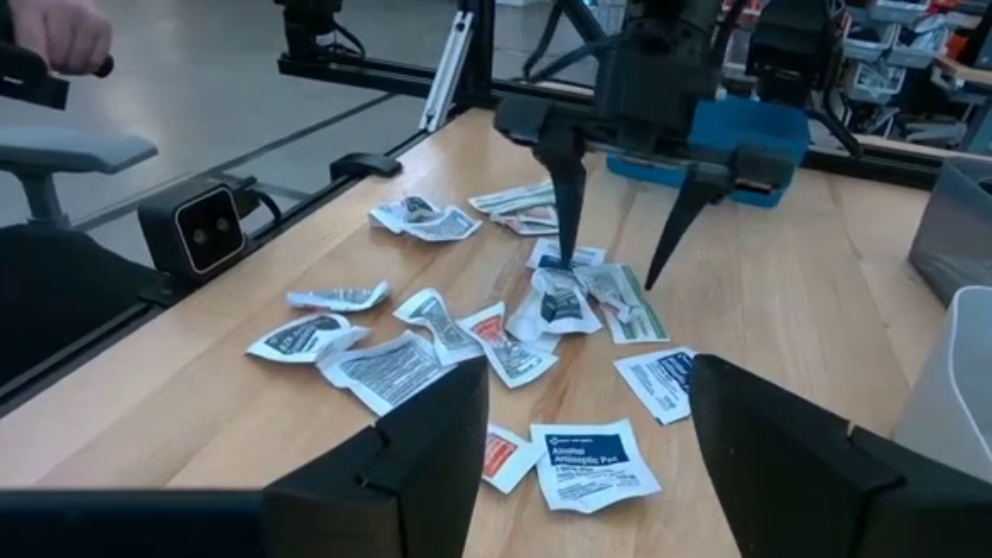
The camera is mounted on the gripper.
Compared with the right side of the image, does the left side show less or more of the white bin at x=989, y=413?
less
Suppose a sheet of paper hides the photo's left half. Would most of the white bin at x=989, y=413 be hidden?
no
